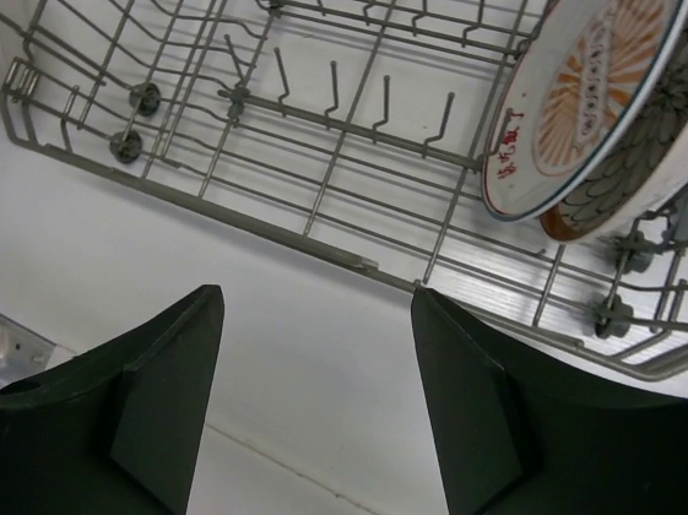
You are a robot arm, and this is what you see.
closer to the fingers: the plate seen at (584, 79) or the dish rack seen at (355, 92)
That's the plate.
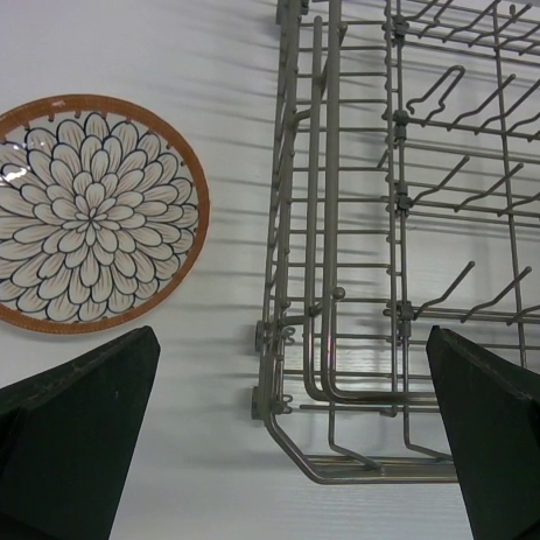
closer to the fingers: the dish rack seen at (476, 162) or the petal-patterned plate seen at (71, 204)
That's the petal-patterned plate.
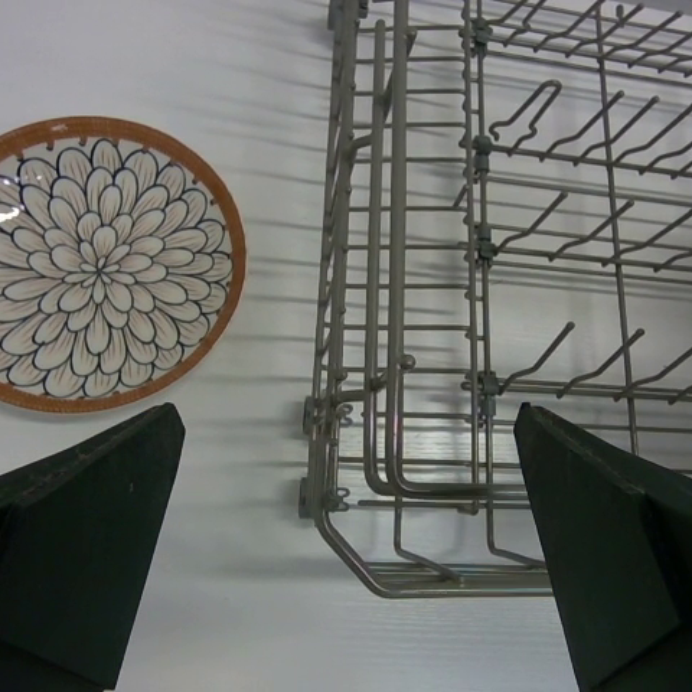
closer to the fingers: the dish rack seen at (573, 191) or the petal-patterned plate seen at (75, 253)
That's the petal-patterned plate.
